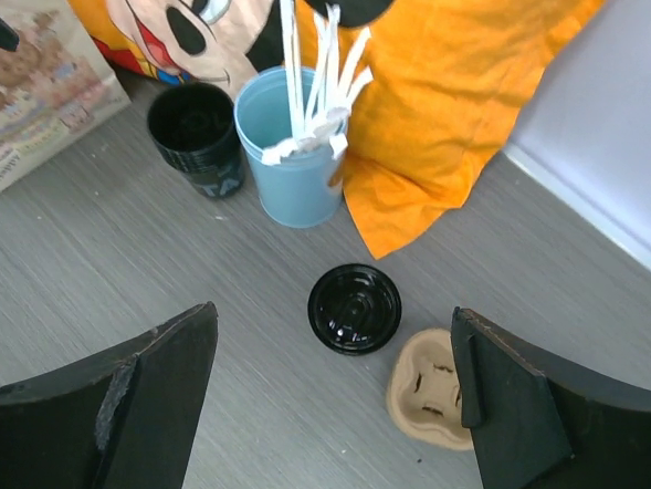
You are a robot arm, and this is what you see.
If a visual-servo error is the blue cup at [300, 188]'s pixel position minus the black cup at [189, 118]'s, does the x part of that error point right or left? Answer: Right.
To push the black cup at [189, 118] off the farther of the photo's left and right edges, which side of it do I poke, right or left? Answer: Left.
